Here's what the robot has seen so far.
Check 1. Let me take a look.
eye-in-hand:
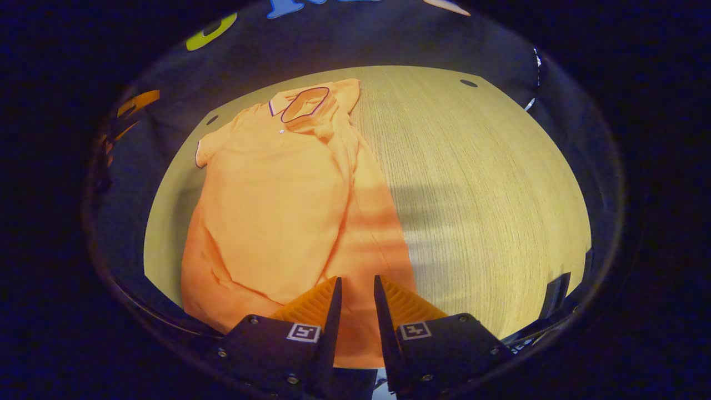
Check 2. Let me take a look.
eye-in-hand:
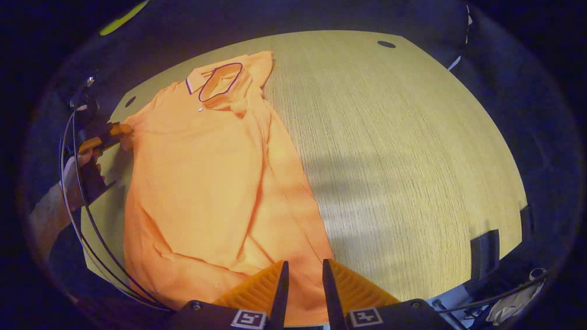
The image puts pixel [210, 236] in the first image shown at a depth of 17.9 centimeters.
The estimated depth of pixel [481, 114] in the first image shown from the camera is 22.0 centimeters.
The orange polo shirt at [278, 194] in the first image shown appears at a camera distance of 19.0 centimeters.
